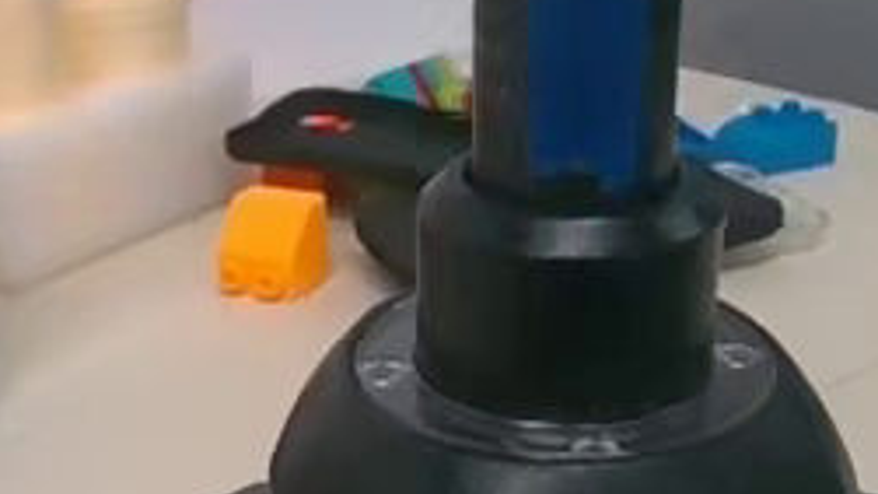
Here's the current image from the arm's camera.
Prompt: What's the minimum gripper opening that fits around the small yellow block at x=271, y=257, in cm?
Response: Looks like 3.9 centimetres.

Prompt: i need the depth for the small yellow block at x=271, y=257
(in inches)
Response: Roughly 19.9 inches from the viewpoint.

